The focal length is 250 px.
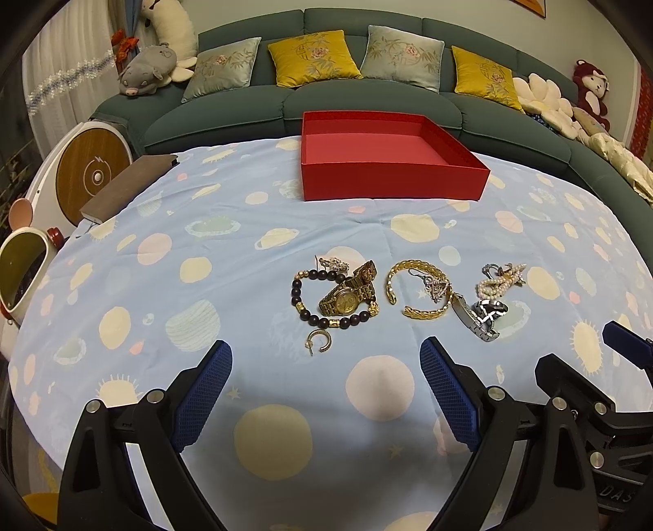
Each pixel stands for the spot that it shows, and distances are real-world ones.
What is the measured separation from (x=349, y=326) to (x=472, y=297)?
11.6cm

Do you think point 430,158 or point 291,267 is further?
point 430,158

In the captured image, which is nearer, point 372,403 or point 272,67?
point 372,403

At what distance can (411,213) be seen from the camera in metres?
0.272

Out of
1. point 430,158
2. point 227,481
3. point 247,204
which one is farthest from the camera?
point 430,158

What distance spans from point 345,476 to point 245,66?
1514mm

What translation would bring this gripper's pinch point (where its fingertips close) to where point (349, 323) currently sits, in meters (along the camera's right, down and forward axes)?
(0.016, 0.002, 0.055)

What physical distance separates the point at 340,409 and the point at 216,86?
4.790 ft

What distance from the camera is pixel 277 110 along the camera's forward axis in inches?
31.87

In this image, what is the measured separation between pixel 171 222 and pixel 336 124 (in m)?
0.341

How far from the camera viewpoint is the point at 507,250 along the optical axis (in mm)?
235

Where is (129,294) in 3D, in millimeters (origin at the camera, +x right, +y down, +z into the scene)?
(-210, 21, 207)

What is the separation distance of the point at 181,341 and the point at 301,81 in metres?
1.239

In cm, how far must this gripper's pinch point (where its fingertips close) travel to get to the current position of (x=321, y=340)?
5.3

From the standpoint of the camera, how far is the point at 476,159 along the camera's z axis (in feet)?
0.917

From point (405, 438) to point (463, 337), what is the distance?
0.092 metres

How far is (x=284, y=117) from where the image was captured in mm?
824

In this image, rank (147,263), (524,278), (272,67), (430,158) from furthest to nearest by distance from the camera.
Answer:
(272,67) > (430,158) > (147,263) > (524,278)

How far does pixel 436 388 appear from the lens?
0.093m

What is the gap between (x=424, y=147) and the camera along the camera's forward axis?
1.327ft

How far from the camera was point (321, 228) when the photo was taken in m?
0.259

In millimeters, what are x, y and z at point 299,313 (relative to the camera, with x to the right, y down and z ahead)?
(-22, 30, 196)

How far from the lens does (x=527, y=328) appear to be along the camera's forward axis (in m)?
0.174

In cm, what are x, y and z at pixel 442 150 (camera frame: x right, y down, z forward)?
(19.9, -21.6, 37.0)

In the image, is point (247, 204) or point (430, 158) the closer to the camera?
point (247, 204)

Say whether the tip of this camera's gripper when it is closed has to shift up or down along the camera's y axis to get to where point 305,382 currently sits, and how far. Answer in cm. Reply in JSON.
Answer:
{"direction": "down", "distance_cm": 3.9}

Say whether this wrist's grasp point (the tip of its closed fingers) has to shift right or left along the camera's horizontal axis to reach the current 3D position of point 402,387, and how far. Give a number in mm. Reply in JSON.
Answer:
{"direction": "right", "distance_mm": 51}
